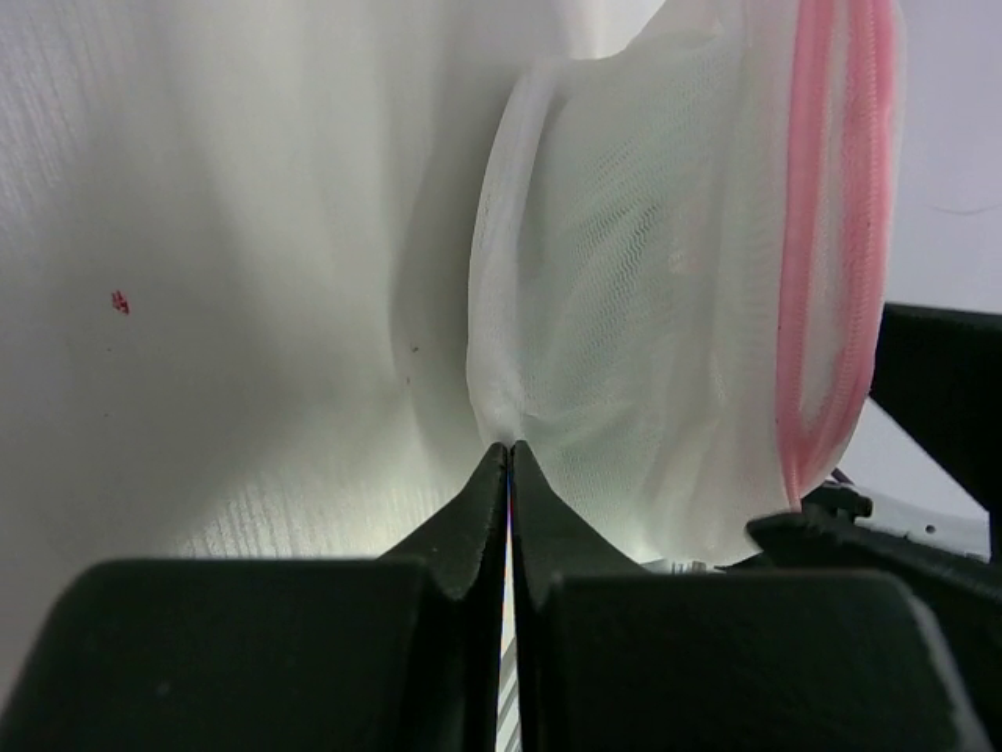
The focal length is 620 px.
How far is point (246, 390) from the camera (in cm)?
11.4
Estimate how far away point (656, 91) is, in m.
0.150
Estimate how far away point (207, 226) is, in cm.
10.2
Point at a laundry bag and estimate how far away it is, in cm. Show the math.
Position in the image: (680, 259)
Opposite edges: (471, 256), (883, 289)
Size in pixels = √((883 − 471)² + (289 − 256)²) = 413 px
Real size ≈ 9.6 cm
Depth = focal length × real size / size in pixels = 620 × 9.6 / 413 = 14.4 cm
